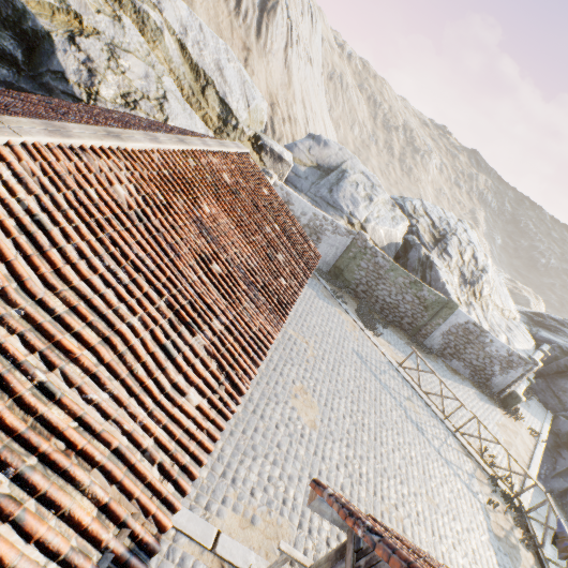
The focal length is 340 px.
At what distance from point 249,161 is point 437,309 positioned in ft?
44.8

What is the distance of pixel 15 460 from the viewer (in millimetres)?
2612

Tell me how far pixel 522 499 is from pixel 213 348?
14.7 metres

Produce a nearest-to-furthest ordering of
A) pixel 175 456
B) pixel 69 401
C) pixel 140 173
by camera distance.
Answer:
pixel 69 401
pixel 175 456
pixel 140 173

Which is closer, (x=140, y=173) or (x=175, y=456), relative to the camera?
(x=175, y=456)

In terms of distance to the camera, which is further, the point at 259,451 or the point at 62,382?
the point at 259,451

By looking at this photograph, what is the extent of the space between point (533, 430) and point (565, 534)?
33.0 feet

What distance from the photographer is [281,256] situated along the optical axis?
893 centimetres

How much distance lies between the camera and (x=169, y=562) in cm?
552

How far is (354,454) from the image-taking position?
970cm

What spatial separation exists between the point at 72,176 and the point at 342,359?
11213mm

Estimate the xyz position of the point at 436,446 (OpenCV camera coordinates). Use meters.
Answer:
(5.78, 6.14, 12.37)

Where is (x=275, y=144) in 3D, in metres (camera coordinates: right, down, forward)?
(-0.37, -7.43, 18.76)

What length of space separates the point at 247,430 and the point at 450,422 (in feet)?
32.7

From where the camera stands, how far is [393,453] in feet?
35.1

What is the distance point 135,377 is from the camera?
12.4ft

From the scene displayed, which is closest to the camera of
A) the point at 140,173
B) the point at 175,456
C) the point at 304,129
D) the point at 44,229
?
the point at 175,456

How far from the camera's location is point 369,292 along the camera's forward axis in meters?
19.6

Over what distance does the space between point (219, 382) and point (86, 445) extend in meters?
1.96

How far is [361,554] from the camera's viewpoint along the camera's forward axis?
3.77m

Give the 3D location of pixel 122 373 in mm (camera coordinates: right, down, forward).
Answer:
(-1682, 948, 3651)

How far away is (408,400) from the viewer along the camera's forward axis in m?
13.9

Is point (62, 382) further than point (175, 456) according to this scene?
No
